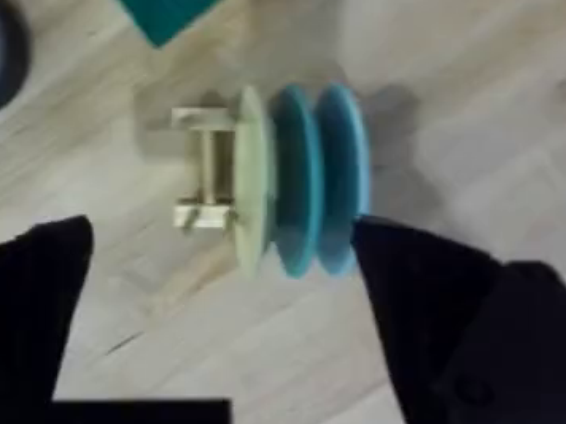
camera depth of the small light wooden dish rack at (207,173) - 39.7 centimeters
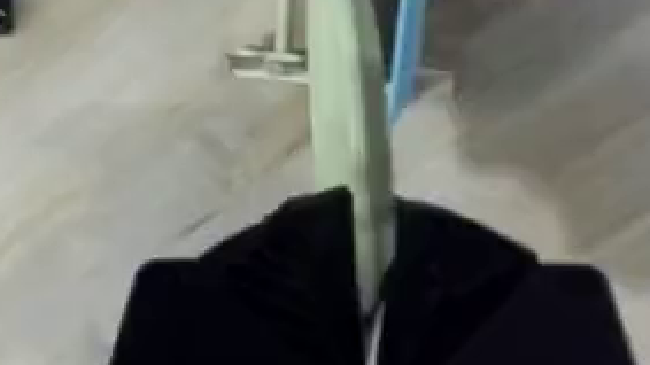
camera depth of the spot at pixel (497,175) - 47.2 centimeters
